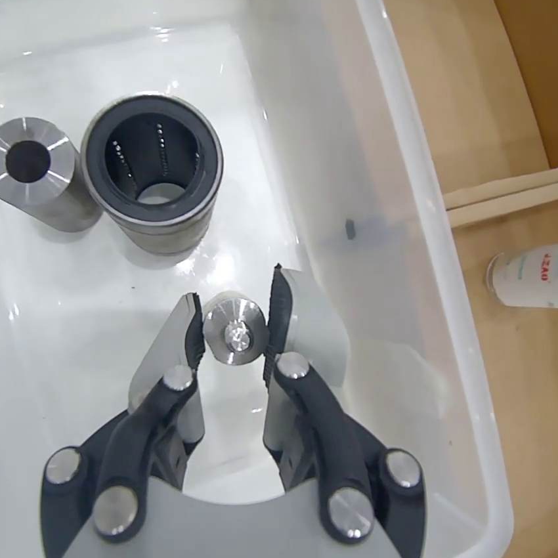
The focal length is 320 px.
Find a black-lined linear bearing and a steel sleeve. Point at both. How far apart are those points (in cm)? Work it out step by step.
Black-lined linear bearing: at (152, 171), depth ≈ 16.5 cm
Steel sleeve: at (30, 174), depth ≈ 13.5 cm
Offset across the image ≈ 4.6 cm
Depth offset = 16.5 - 13.5 = 3.0 cm
Straight-line distance = √(offset across the image² + depth offset²) = √(4.6² + 3.0²) = 5.5 cm
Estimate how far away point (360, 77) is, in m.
0.110
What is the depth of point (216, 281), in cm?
19.1
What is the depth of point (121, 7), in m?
0.163
